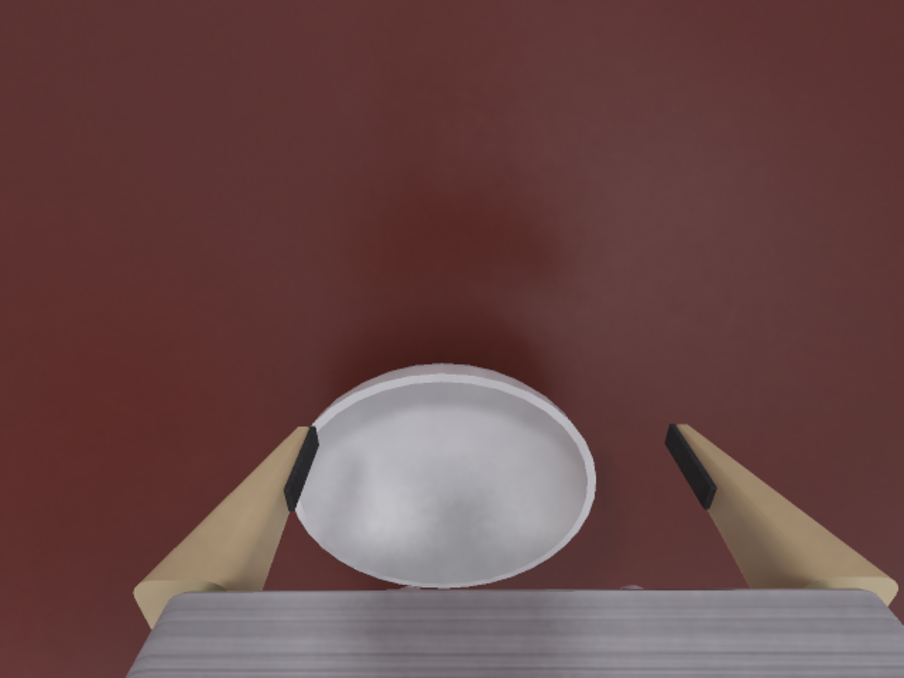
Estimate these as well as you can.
If the end effector wanted to touch the bowl at <445, 478>, how should it shift along each of its own axes?
a: 14 millimetres to the left, then 68 millimetres up, then 52 millimetres forward b: 14 millimetres to the left, then 68 millimetres down, then 52 millimetres forward
b
what move, relative to the hand itself, reaches point <633, 257>
a: 51 millimetres to the right, then 31 millimetres up, then 53 millimetres forward b: 51 millimetres to the right, then 31 millimetres down, then 53 millimetres forward c: 51 millimetres to the left, then 31 millimetres down, then 53 millimetres forward d: 51 millimetres to the left, then 31 millimetres up, then 53 millimetres forward
a
in gripper frame, up/down to point <568, 41>?
a: 93 millimetres down b: 93 millimetres up
b
